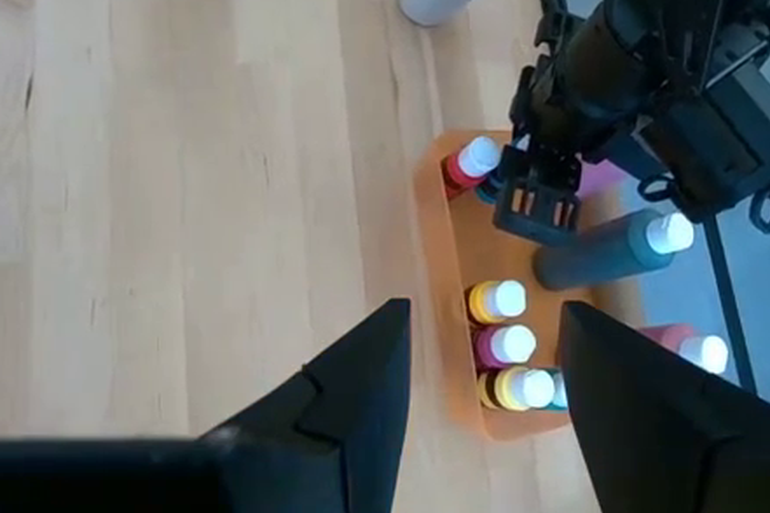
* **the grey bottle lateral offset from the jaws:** right 0.14 m
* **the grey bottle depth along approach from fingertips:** 0.32 m
